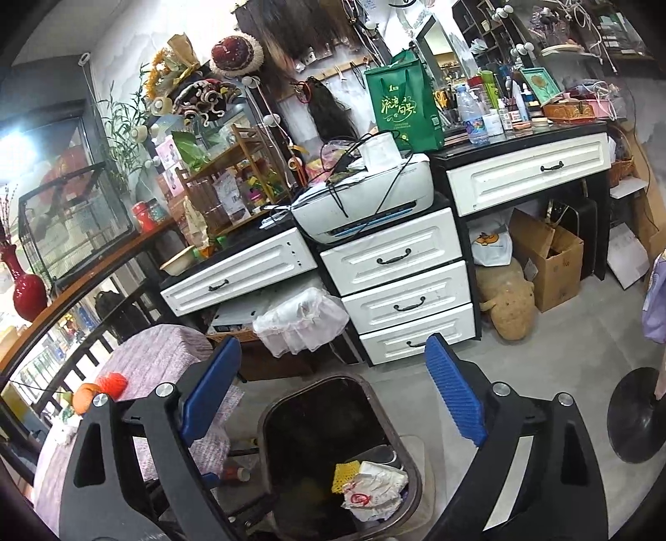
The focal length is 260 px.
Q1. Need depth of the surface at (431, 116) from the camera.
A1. around 0.649 metres

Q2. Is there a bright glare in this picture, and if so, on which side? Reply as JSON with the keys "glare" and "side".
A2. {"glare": true, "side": "left"}

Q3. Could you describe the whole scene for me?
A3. A gripper with two blue-padded fingers is held over a dark bin with some rubbish in it, in a cluttered room with a grey floor. Behind it are black-topped desks with white drawers, crowded with a printer, a green bag, bottles and other odds and ends, with hair pieces hanging on the wall above. A wooden ledge with a red vase and a glass case runs along the left, and a cardboard box and a tan plush toy sit under the desk on the right.

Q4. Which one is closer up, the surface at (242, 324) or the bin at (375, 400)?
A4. the bin at (375, 400)

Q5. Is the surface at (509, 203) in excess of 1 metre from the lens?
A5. no

